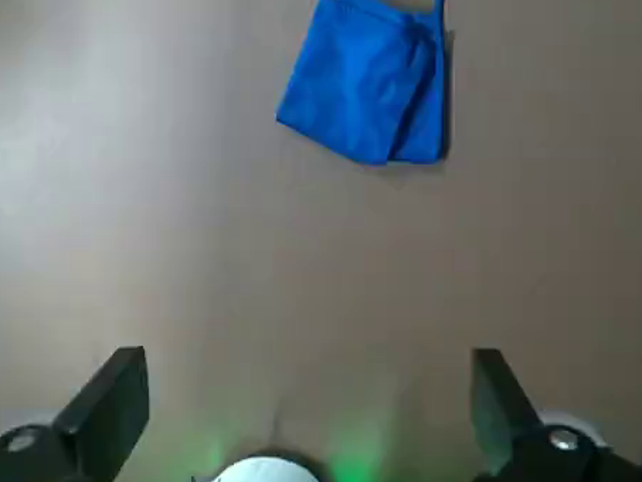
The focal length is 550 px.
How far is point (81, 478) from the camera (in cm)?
10.0
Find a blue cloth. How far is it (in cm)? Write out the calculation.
Position in the image: (370, 81)
Edge pixels: (295, 63), (449, 63)
Size in pixels = 449 - 295 = 154 px
Actual size ≈ 14.9 cm
Distance = focal length × actual size / size in pixels = 550 × 14.9 / 154 = 53.2 cm
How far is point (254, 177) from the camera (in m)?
0.57
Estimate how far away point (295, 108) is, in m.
0.54
